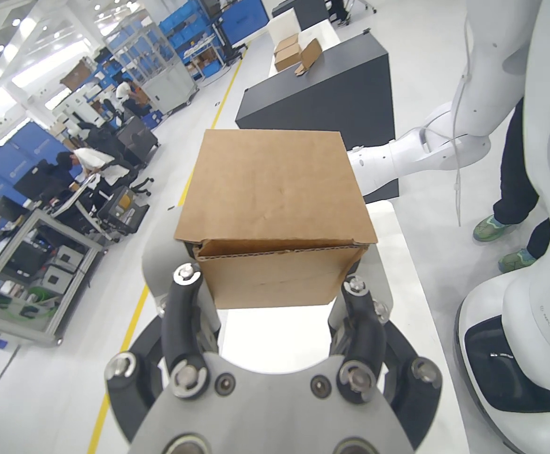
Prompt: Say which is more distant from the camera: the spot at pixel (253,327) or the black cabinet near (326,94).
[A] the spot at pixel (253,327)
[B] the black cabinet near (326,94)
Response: B

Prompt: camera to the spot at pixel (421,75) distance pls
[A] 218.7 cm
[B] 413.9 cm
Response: A

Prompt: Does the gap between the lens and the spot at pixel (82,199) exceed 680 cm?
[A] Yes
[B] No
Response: B

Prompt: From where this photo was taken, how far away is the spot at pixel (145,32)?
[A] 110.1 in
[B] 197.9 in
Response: B

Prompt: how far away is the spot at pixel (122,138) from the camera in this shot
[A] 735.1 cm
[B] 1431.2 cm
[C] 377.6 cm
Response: C

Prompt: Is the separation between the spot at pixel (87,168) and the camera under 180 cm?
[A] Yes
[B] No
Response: B

